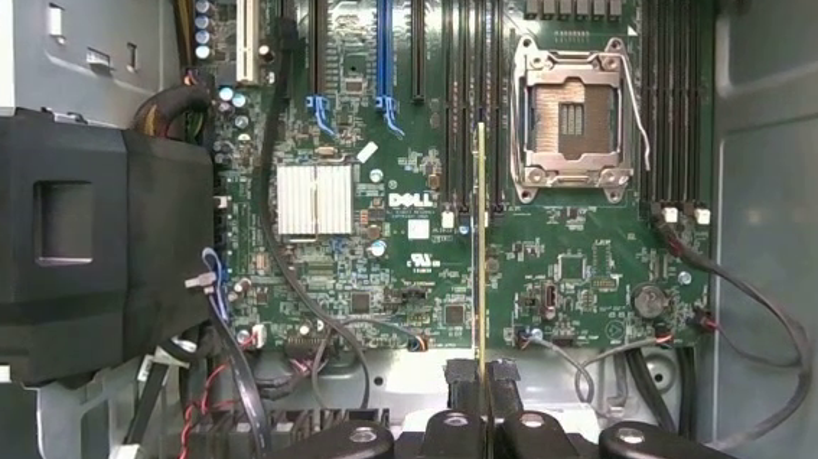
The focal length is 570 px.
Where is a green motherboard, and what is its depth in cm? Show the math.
Position in the image: (543, 22)
Edges: (219, 114), (711, 106)
Span in the image = sqrt((711 - 219)^2 + (114 - 106)^2) = 492 px
Physical span: about 30.6 cm
Distance = focal length * physical span / span in the image = 570 * 30.6 / 492 = 35.5 cm
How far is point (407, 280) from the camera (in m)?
0.35
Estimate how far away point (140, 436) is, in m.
0.28
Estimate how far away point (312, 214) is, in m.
0.35
